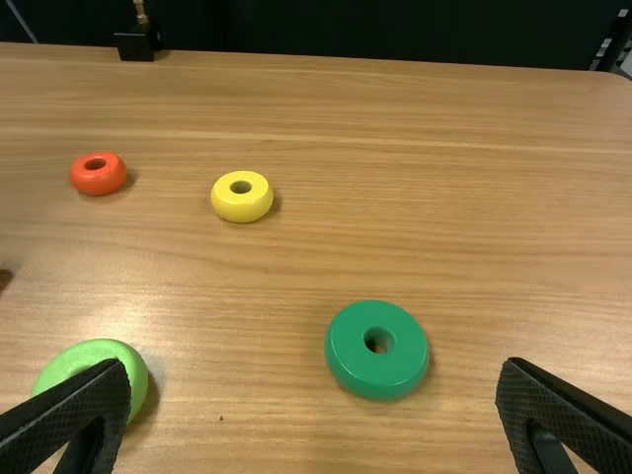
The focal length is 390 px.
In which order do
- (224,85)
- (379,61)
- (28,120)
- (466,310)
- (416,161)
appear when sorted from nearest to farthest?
(466,310)
(416,161)
(28,120)
(224,85)
(379,61)

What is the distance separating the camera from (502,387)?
9.2cm

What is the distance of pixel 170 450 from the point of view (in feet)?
0.607

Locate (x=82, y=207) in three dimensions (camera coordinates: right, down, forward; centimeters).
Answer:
(-18.3, -2.5, 30.6)

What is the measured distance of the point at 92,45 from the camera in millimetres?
566

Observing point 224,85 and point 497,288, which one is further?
point 224,85

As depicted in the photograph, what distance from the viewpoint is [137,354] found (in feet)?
0.671

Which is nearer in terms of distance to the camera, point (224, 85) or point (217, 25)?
point (224, 85)

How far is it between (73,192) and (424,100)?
390mm

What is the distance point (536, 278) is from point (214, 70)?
17.59 inches

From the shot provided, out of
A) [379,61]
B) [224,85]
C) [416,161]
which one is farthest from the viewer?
[379,61]

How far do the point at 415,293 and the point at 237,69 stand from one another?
1.312ft

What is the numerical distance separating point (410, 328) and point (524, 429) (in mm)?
135

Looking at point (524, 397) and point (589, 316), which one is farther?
point (589, 316)

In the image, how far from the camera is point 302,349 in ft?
0.744

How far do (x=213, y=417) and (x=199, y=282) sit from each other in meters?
0.091

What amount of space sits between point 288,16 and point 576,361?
1.796 ft

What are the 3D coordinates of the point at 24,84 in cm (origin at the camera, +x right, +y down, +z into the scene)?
(-34.5, -18.7, 45.8)

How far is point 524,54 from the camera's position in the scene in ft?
2.073

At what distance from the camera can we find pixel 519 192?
343mm

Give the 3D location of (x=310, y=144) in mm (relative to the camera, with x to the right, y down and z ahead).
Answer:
(1, -94, 385)

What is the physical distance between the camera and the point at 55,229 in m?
0.288

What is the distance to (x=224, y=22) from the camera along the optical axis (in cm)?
54.8
